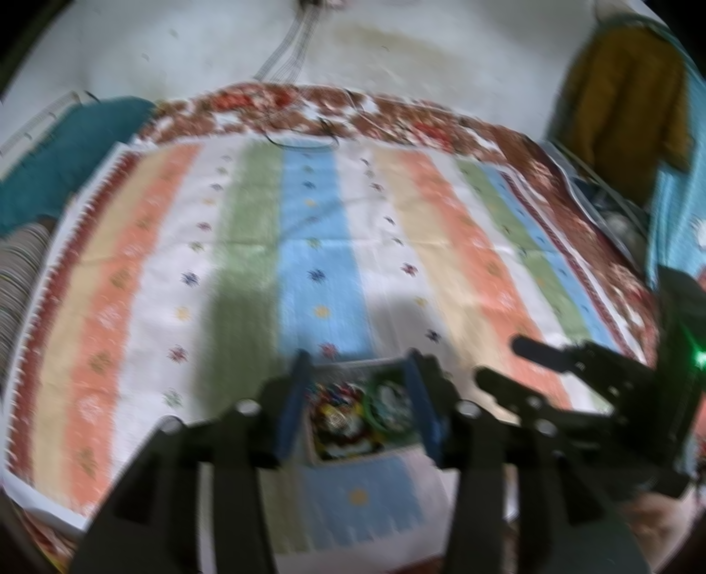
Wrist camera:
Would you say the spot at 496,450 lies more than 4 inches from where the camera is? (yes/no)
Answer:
No
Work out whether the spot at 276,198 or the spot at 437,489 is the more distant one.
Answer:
The spot at 276,198
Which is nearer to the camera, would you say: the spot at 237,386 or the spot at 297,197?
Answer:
The spot at 237,386
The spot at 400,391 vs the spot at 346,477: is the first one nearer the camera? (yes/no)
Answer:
No
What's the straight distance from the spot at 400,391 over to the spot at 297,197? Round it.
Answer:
15 inches
